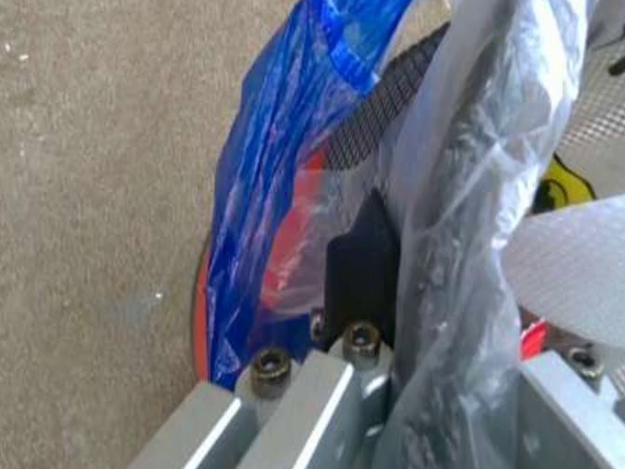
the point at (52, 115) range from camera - 399 mm.
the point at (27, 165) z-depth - 386 mm.
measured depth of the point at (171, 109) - 443 mm.
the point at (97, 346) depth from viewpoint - 390 mm.
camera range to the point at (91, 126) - 411 mm.
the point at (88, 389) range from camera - 383 mm.
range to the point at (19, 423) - 360 mm.
